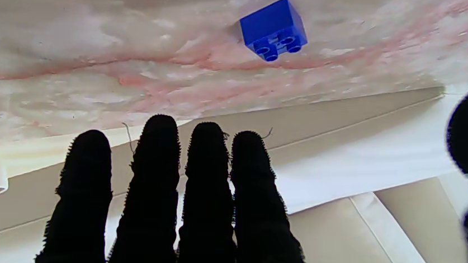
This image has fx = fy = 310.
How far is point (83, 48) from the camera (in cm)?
20.4
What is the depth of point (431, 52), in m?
0.32
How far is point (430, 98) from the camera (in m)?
0.44
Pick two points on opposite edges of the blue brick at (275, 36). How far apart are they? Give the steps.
Physical size ≈ 3.3 cm
Opposite edges: (262, 9), (283, 52)
Apparent size = √((283 − 262)² + (52 − 9)²) = 48 px
